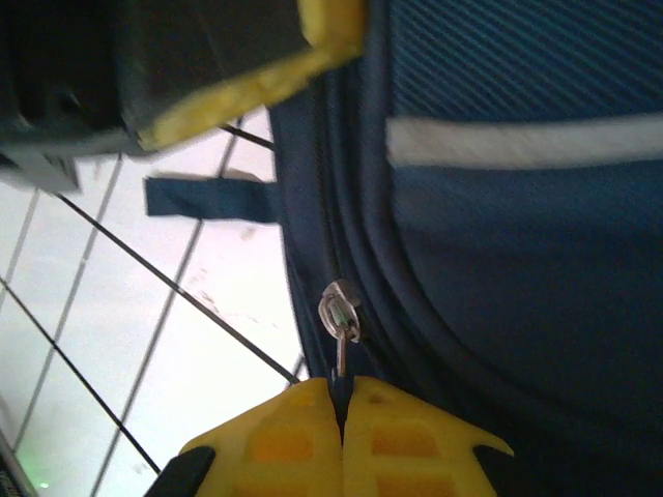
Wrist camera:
Query: Seen from the camera, which is farther off, the surface at (x=231, y=242) or the surface at (x=270, y=412)?
A. the surface at (x=231, y=242)
B. the surface at (x=270, y=412)
Result: A
Query: From this vantage point, how far off is the surface at (x=119, y=250)?
A. 28.0cm
B. 56.8cm
Result: A
Query: depth of the surface at (x=179, y=362)
A. 24.0cm
B. 14.1cm
Result: A
Query: Distance between the surface at (x=179, y=362) and the surface at (x=231, y=242) please
A. 5.2cm
B. 12.0cm
C. 7.9cm
D. 18.4cm
Result: C
